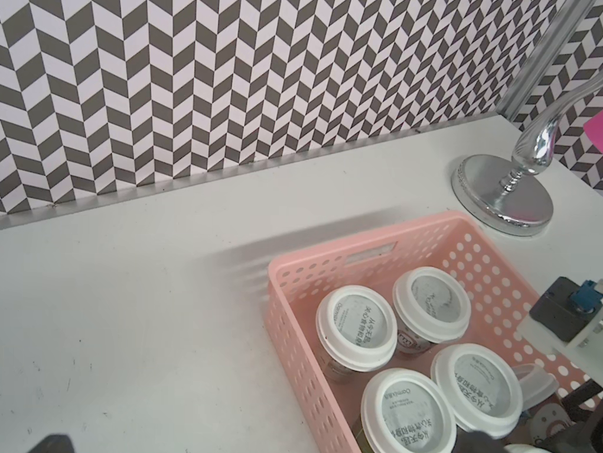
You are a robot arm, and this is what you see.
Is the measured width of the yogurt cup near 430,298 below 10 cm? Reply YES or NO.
YES.

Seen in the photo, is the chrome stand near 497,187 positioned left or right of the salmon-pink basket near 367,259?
right

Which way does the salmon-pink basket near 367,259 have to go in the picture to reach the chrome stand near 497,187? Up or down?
up

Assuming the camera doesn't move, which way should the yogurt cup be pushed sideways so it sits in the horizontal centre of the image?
left

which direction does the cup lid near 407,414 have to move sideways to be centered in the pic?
left

